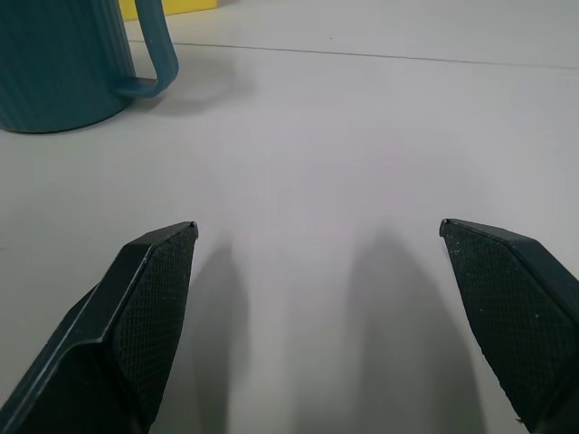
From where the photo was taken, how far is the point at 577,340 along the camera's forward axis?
55mm

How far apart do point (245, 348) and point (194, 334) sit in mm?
15

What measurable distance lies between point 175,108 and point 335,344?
0.158 m

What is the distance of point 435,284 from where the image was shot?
0.110 metres

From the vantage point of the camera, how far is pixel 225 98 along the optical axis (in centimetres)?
20.6

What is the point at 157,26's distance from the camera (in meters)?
0.157

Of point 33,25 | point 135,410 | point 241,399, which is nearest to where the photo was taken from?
point 135,410

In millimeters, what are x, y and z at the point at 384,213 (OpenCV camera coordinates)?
(37, -1, 134)

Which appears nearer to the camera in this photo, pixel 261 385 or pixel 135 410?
pixel 135 410

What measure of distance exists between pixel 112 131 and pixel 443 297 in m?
0.174

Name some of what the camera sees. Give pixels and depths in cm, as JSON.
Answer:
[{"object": "mug", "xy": [63, 63], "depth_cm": 15.7}]

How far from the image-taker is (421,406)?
0.284 ft

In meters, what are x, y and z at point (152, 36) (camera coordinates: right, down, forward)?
(-0.059, -0.081, 0.158)

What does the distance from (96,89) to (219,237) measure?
4.26 inches

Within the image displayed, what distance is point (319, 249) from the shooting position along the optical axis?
4.80 inches

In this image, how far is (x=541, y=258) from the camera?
67mm

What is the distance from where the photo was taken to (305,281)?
0.112 metres

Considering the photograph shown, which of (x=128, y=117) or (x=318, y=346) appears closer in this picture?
(x=318, y=346)
